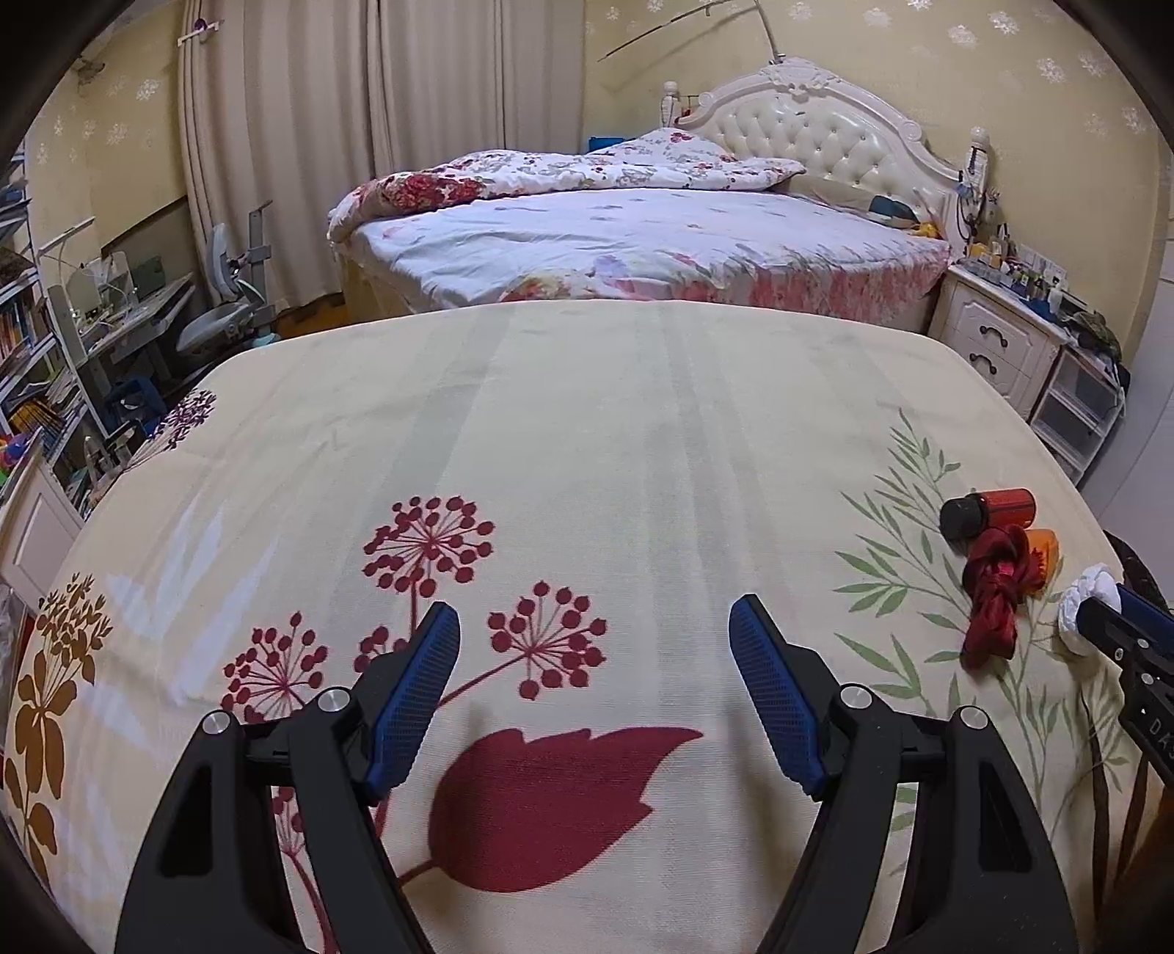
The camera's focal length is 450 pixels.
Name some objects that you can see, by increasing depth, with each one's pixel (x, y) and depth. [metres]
bed: [593, 488], 0.198 m
bed: [761, 247], 0.614 m
gray office chair: [245, 313], 1.395 m
floral quilt: [663, 158], 1.732 m

